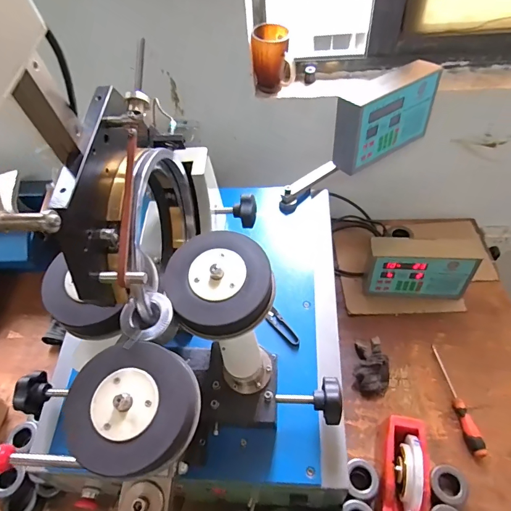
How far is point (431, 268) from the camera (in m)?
0.844
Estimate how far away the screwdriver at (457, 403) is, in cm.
75.8
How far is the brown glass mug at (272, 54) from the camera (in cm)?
81.8
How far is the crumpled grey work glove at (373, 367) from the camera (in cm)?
79.8
